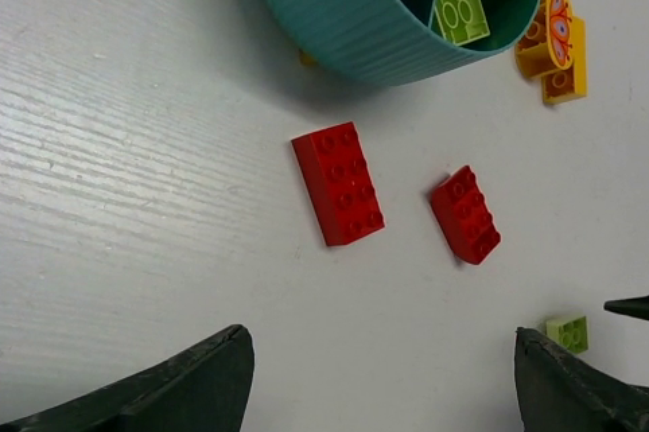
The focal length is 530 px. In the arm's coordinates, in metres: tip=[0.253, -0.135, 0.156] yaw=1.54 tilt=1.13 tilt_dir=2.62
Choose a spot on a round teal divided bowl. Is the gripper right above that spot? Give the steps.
Round teal divided bowl: pixel (376, 35)
Where the gripper would land: (181, 322)
Offset right in the picture ≈ 0.056 m
Offset up in the picture ≈ 0.131 m
Picture right, in the arm's axes = (cos(yaw), sin(yaw)) = (cos(1.54), sin(1.54)) = (0.031, 1.000)
Picture up, in the arm's axes = (-sin(yaw), cos(yaw)) = (-1.000, 0.031)
Move = offset right × picture right + offset up × picture up = 0.056 × (0.031, 1.000) + 0.131 × (-1.000, 0.031) = (-0.129, 0.060) m
Goal = tip + move = (0.253, -0.135) + (-0.129, 0.060) = (0.124, -0.075) m
Distance to move = √((-0.129)² + 0.060²) = 0.142 m
Lined up (within 0.02 m)? 0.142 ≥ 0.02, so no
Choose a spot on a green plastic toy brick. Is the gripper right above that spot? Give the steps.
Green plastic toy brick: pixel (459, 12)
Where the gripper would land: (181, 322)
Offset right in the picture ≈ 0.111 m
Offset up in the picture ≈ 0.162 m
Picture right, in the arm's axes = (cos(yaw), sin(yaw)) = (cos(1.54), sin(1.54)) = (0.031, 1.000)
Picture up, in the arm's axes = (-sin(yaw), cos(yaw)) = (-1.000, 0.031)
Move = offset right × picture right + offset up × picture up = 0.111 × (0.031, 1.000) + 0.162 × (-1.000, 0.031) = (-0.159, 0.116) m
Goal = tip + move = (0.253, -0.135) + (-0.159, 0.116) = (0.094, -0.019) m
Distance to move = √((-0.159)² + 0.116²) = 0.197 m
Lined up (within 0.02 m)? 0.197 ≥ 0.02, so no
